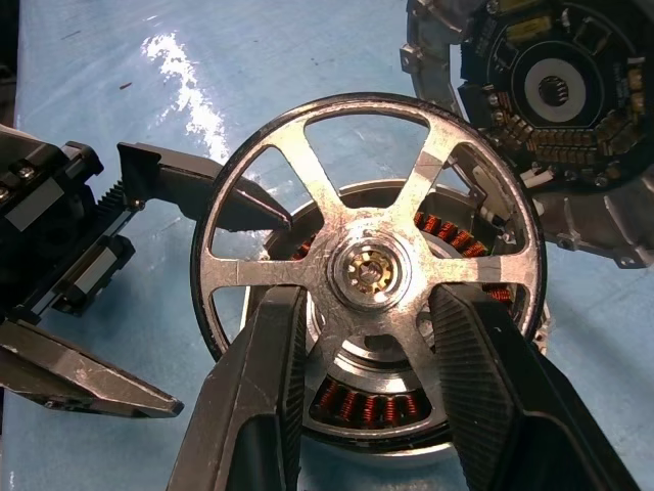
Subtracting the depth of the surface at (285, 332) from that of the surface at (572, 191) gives three centimetres.
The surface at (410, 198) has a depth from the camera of nine centimetres.
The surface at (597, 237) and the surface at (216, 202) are ten centimetres apart.
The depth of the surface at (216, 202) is ten centimetres.
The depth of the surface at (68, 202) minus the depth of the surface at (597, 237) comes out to four centimetres.
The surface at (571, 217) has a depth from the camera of ten centimetres.
